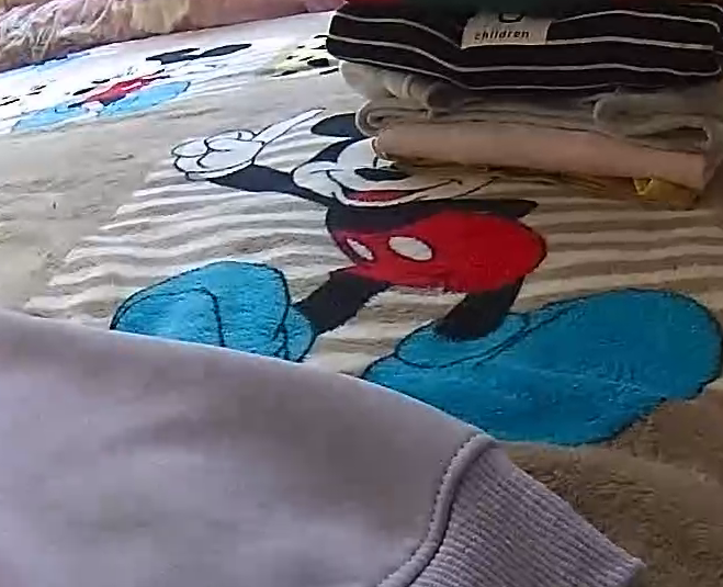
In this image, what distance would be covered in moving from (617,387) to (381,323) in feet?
0.284

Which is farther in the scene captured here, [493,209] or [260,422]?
[493,209]

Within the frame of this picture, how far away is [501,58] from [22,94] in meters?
0.805

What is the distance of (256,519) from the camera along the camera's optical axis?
18.0cm

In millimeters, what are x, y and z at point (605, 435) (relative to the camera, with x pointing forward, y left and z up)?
(197, -61, -34)

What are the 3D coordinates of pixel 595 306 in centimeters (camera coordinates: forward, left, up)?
(25.9, -7.6, -0.3)

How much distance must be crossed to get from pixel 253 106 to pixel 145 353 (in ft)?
1.247

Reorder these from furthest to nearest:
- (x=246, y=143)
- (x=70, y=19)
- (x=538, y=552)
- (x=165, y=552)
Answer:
(x=70, y=19) > (x=246, y=143) > (x=165, y=552) > (x=538, y=552)

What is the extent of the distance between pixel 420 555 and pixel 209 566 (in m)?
0.048

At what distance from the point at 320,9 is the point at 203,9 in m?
0.191

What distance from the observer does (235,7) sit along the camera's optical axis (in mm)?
1232

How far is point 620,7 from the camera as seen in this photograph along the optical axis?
0.322 meters

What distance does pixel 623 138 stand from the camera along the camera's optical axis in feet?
1.138

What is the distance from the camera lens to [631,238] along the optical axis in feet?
1.014

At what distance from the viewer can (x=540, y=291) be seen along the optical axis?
0.276 metres

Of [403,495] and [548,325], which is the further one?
[548,325]

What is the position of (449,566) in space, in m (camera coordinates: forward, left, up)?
(0.152, -0.017, -0.053)

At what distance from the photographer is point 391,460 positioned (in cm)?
17.9

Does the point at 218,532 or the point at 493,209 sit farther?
the point at 493,209

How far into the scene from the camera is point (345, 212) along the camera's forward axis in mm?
376

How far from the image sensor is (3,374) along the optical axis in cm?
26.9

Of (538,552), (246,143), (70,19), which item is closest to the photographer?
(538,552)

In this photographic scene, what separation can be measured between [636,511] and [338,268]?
0.174 m
